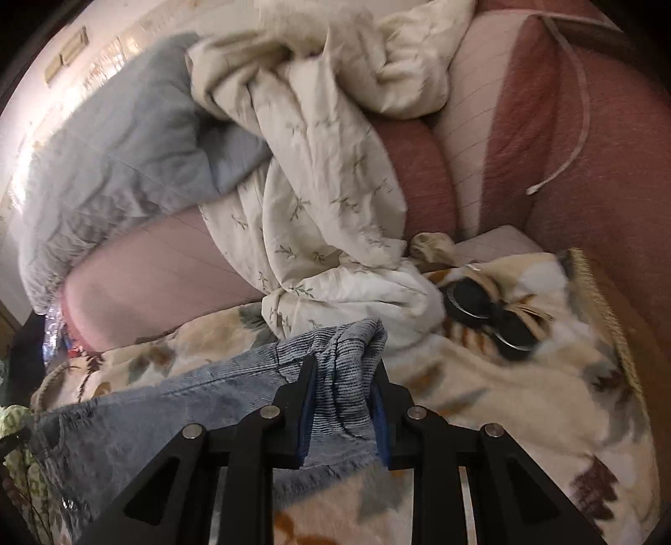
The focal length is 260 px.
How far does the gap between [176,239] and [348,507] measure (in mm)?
330

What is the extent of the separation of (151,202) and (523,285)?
15.61 inches

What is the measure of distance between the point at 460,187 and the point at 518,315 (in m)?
0.209

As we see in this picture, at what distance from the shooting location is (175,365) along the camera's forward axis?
288mm

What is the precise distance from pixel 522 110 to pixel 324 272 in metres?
0.352

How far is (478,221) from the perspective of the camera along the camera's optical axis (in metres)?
0.325

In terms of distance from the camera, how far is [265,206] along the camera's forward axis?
227 mm

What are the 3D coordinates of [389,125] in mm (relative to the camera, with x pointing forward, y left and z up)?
(276, -65, 218)

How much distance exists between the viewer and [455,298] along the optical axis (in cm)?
21.4

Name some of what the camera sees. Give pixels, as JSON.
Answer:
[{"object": "white floral sheet", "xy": [319, 201]}, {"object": "white cable", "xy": [586, 105]}]

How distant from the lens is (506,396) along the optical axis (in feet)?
0.554

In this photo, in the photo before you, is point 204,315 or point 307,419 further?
point 204,315

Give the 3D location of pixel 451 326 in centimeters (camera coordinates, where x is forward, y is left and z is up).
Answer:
(22.3, -10.4, -2.9)

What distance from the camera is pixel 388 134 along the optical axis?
0.276m

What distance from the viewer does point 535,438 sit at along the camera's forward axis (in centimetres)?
13.8

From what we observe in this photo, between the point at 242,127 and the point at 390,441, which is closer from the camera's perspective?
the point at 390,441

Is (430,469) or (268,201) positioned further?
(268,201)

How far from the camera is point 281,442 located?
0.212ft
